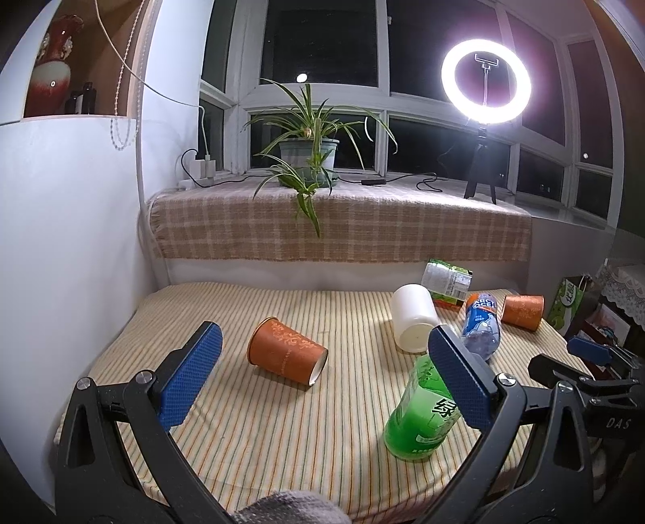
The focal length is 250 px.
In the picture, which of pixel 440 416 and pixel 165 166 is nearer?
pixel 440 416

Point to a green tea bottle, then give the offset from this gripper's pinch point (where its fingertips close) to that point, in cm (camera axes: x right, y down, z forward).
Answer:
(423, 411), offset (8.1, 9.1, 2.7)

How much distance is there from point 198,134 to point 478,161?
856mm

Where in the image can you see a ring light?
(486, 79)

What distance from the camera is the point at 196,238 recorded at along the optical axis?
1.611 feet

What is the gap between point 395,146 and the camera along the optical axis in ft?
3.82

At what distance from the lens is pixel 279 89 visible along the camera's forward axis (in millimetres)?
1013

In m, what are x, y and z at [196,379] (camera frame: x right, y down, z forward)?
(-0.050, 0.049, 0.080)

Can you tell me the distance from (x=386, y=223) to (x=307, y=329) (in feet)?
0.83

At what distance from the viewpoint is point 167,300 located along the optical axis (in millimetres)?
447

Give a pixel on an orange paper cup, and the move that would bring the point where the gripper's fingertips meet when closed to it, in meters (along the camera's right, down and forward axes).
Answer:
(284, 352), offset (-0.046, 0.081, 0.148)

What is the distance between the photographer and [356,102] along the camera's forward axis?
3.424 feet

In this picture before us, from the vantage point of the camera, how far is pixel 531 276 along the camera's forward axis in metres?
0.55

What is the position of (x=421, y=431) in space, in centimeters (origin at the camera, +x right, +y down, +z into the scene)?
(8.5, 15.2, 16.2)

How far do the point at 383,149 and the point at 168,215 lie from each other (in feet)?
3.42

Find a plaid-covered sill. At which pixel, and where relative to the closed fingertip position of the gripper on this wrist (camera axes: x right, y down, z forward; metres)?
(343,226), offset (0.040, -0.092, 0.356)

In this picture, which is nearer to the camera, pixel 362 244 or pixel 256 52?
pixel 362 244

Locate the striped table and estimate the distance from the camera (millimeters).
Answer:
(250, 427), 224 millimeters

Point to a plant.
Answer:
(308, 157)

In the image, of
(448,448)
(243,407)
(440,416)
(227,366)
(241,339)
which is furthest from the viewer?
(241,339)

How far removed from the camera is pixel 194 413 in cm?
22.7

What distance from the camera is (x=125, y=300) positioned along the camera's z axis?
41.0 cm

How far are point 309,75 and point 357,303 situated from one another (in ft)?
3.72
